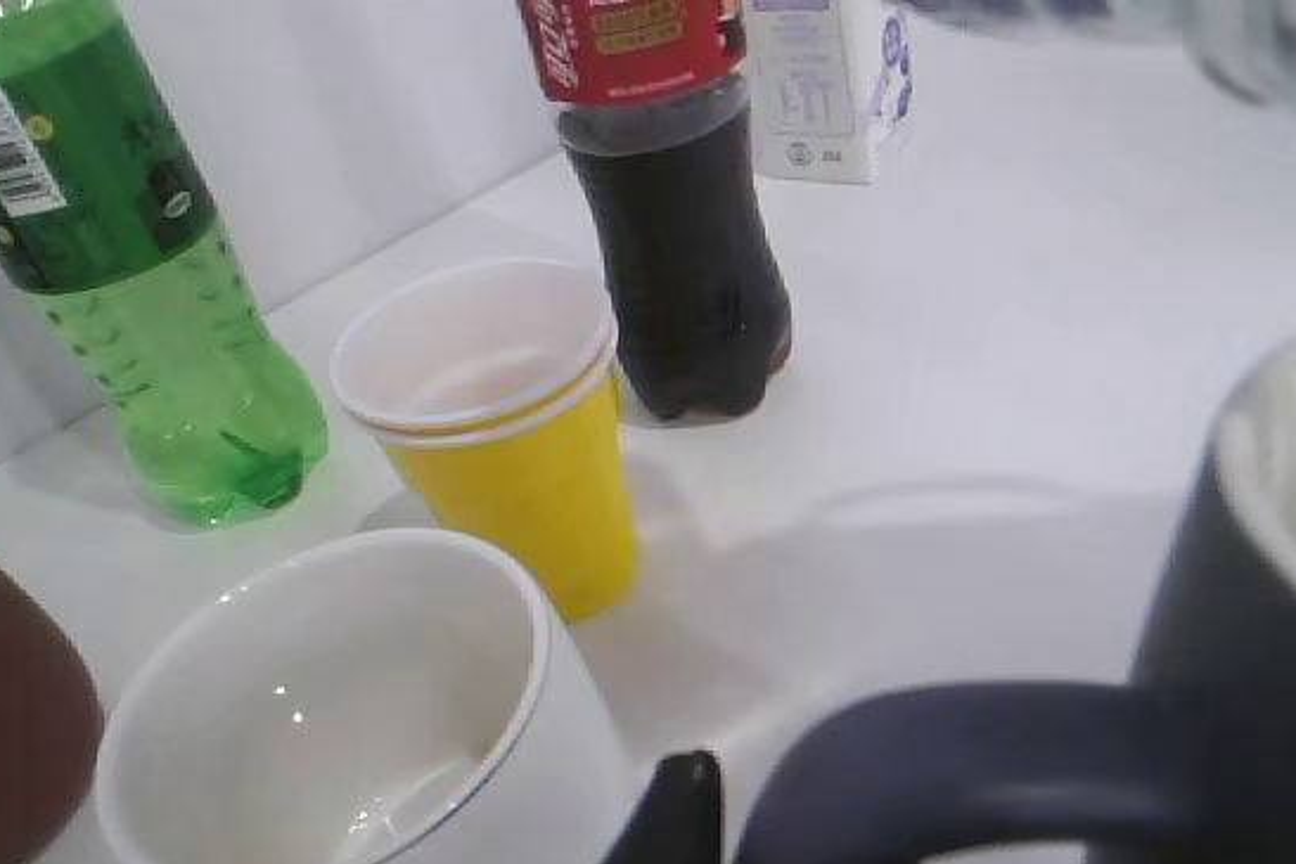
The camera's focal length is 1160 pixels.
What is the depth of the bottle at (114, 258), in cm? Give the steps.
Physical size ≈ 5.4 cm
Opposite edges: (34, 299), (213, 208)
Apparent size = √((213 − 34)² + (299 − 208)²) = 201 px
Depth = focal length × physical size ÷ apparent size = 1160 × 5.4 ÷ 201 = 31.2 cm
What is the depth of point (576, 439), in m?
0.289
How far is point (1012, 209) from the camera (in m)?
0.455
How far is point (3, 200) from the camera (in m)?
0.306
